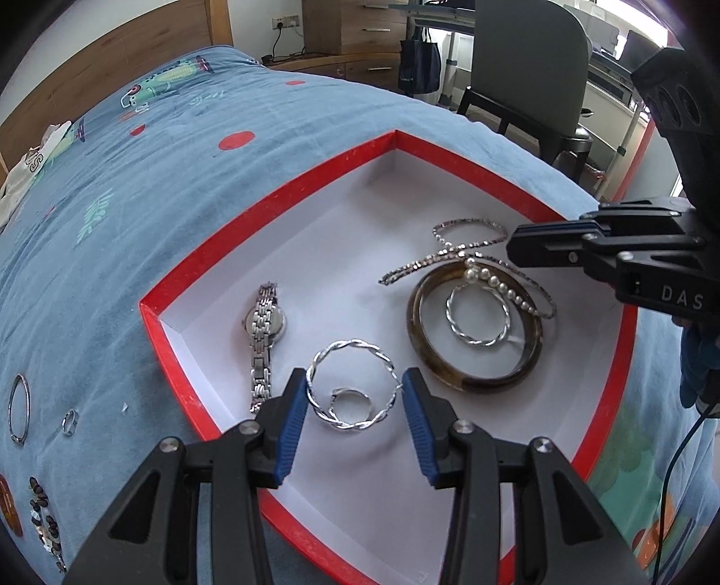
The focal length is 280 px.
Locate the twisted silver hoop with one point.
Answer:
[353,389]

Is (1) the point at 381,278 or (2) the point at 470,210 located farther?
(2) the point at 470,210

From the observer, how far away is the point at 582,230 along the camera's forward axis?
0.318ft

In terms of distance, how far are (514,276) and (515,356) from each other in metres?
0.052

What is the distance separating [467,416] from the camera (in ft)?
0.374

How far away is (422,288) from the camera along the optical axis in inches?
5.55

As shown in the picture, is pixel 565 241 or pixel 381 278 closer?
pixel 565 241

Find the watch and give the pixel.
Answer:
(266, 329)

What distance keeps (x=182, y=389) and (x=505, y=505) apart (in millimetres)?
152

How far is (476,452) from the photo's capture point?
0.206 feet

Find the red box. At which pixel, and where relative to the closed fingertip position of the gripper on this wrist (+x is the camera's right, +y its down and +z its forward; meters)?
(270, 203), offset (-0.048, -0.091, 0.012)

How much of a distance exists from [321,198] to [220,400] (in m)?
0.133

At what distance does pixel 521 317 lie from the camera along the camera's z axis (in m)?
0.136

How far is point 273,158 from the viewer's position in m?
0.221

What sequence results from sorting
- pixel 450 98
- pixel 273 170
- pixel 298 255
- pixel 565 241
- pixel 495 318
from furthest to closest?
pixel 450 98 → pixel 273 170 → pixel 298 255 → pixel 495 318 → pixel 565 241

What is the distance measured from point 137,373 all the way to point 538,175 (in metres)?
0.374

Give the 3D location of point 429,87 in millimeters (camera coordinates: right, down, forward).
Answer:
(414, -1224, 1175)

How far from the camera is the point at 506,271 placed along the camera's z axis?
0.152 m

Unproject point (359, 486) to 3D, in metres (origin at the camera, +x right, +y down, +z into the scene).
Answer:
(0.001, 0.079, 0.100)

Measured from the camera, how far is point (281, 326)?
0.137 metres
